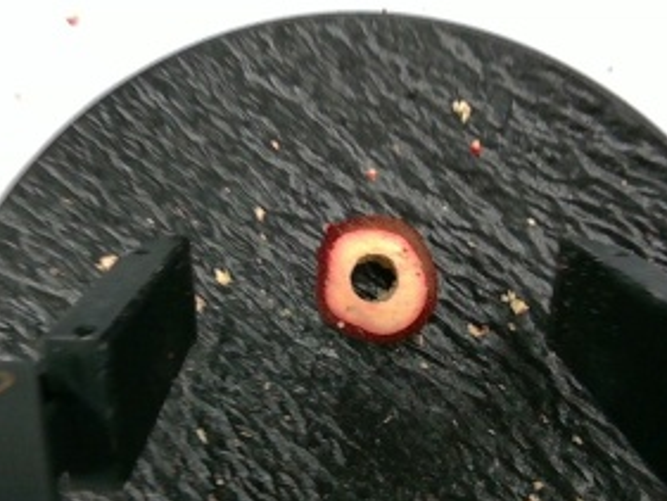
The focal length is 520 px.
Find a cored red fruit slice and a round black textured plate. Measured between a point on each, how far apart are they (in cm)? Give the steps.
Cored red fruit slice: pixel (378, 283), depth ≈ 12.1 cm
Round black textured plate: pixel (319, 423), depth ≈ 13.2 cm
Difference in the image plane ≈ 4.0 cm
Depth difference = 13.2 - 12.1 = 1.1 cm
Distance = √(difference in the image plane² + depth difference²) = √(4.0² + 1.1²) = 4.1 cm
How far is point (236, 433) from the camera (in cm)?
13.4
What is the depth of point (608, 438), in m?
0.120
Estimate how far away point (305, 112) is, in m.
0.141
